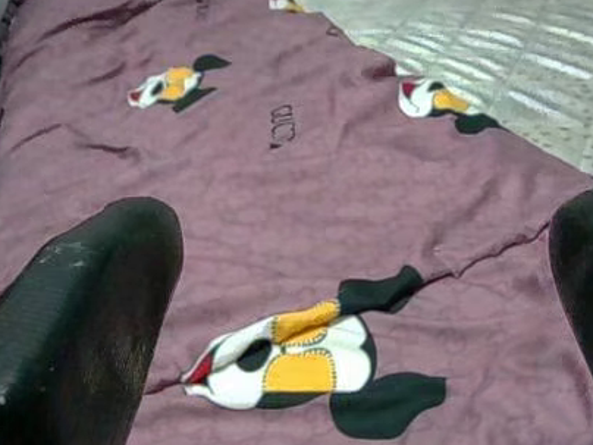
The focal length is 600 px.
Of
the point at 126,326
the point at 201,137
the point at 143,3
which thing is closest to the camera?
the point at 126,326

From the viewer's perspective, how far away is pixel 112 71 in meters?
0.794

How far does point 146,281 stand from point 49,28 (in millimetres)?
988

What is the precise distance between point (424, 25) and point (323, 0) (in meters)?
0.277

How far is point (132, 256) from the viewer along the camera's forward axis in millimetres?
84

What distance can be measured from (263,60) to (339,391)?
0.524 metres

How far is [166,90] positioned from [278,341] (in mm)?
470

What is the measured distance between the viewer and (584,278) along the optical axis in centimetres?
8.6

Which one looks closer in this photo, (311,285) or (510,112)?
(311,285)

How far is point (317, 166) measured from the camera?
484 millimetres

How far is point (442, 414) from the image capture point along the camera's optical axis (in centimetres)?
25.8

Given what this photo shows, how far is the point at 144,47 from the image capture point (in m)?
0.851

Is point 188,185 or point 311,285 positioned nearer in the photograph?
point 311,285

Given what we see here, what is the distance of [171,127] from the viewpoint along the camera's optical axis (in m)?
0.623

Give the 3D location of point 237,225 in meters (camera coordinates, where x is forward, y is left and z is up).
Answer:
(0.434, 0.043, -0.002)

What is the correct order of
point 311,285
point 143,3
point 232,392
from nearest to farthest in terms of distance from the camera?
point 232,392 → point 311,285 → point 143,3

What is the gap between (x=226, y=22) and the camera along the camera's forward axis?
88.8 centimetres

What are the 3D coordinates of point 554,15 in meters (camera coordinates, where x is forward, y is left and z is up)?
(0.753, -0.339, 0.273)

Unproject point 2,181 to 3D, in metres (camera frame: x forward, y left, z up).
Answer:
(0.614, 0.295, 0.042)

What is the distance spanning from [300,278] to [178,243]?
0.869ft

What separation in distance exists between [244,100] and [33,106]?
0.948 feet

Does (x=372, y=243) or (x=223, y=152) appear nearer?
(x=372, y=243)

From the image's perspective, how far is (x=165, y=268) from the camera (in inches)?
3.92
